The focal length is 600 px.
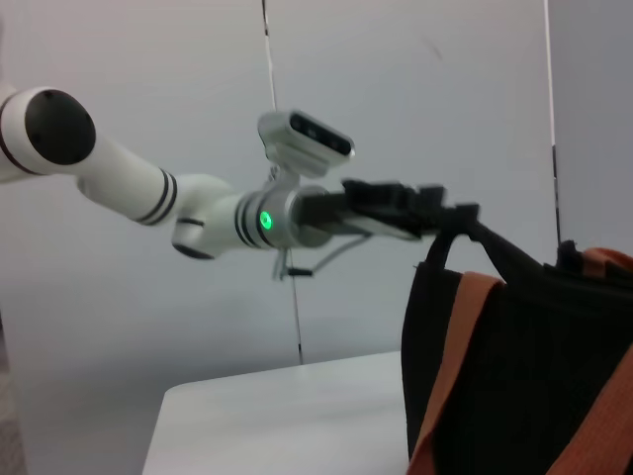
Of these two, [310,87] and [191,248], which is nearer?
[191,248]

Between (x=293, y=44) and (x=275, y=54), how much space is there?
2.9cm

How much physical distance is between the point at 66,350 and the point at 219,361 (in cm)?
20.8

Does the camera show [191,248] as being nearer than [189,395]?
Yes

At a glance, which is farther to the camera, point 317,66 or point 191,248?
point 317,66

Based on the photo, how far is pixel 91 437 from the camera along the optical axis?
0.858m

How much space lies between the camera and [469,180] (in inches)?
35.53

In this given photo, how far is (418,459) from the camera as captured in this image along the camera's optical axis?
34.9 centimetres

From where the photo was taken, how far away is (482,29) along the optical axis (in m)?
0.879

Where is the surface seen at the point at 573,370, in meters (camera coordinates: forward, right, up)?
(0.294, 0.121, -0.064)

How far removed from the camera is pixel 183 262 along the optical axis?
2.785 feet

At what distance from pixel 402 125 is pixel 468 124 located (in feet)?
0.333

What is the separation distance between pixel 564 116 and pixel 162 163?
1.931 ft

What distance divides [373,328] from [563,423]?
61.0cm

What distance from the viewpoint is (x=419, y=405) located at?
14.55 inches

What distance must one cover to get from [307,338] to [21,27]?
1.866ft

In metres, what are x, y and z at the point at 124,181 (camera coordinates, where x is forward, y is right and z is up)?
(0.555, -0.184, 0.053)

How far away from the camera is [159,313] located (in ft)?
2.797

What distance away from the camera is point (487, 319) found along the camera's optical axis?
1.069 feet

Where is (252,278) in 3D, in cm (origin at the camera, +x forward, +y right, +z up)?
(86.7, -10.2, -5.8)

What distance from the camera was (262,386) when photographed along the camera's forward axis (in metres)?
0.817
